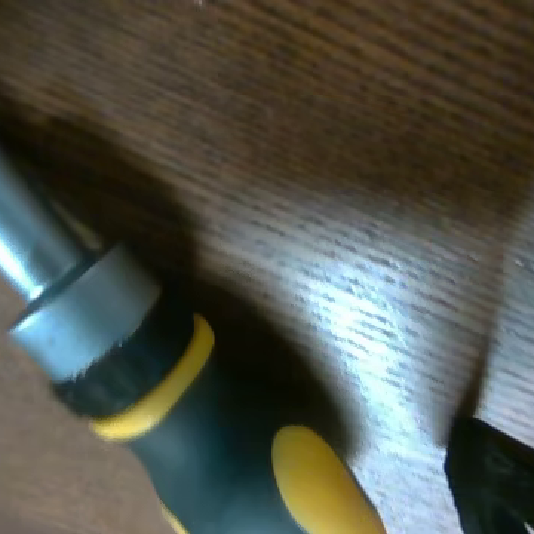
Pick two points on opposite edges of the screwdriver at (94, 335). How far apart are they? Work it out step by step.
Real size ≈ 2.1 cm
Opposite edges: (51, 378), (153, 277)
Size in pixels = √((153 - 51)² + (378 - 277)²) = 144 px
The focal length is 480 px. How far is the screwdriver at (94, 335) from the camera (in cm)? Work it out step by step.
Distance = focal length · real size / size in pixels = 480 · 2.1 / 144 = 7.0 cm
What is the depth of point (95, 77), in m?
0.07
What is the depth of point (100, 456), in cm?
11.7
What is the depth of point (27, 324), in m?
0.07
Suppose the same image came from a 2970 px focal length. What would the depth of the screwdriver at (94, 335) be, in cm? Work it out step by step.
Distance = focal length · real size / size in pixels = 2970 · 2.1 / 144 = 43.3 cm
